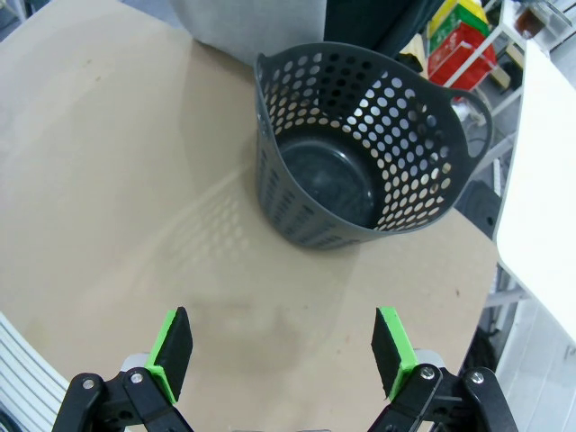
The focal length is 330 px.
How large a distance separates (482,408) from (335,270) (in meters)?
0.40

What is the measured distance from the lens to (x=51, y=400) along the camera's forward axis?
322mm

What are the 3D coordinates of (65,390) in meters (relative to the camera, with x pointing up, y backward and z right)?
(-0.229, -0.333, -0.309)

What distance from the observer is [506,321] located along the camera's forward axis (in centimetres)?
148.1

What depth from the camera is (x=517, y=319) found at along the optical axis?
4.667 ft

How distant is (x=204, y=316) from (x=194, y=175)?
20.3 centimetres

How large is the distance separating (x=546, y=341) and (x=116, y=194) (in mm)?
1770

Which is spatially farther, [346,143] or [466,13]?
[466,13]

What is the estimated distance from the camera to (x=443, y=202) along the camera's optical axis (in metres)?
0.33

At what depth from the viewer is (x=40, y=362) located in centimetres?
33.5

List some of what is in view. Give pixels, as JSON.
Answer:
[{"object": "black mesh basket", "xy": [298, 207]}]

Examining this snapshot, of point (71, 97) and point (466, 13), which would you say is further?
point (466, 13)

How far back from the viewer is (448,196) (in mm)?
330

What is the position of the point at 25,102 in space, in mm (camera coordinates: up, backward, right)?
(226, -430, -487)

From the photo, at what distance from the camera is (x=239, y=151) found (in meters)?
0.49

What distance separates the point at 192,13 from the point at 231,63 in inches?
4.96

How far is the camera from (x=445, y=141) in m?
0.36

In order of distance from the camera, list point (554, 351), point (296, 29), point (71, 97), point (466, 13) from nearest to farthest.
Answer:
point (296, 29)
point (71, 97)
point (554, 351)
point (466, 13)
